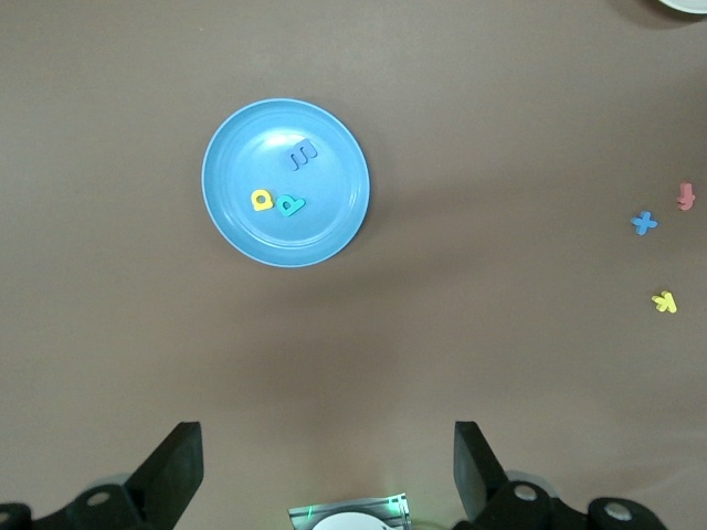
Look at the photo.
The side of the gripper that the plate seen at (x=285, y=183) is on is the left.
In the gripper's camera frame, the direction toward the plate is up.
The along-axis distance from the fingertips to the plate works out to thirty-seven centimetres.
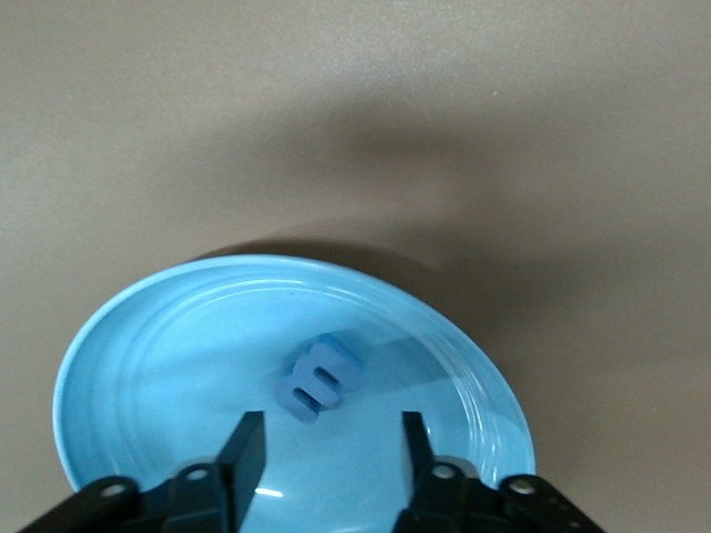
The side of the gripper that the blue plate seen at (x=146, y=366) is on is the left.
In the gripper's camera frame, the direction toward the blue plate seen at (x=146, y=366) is up.
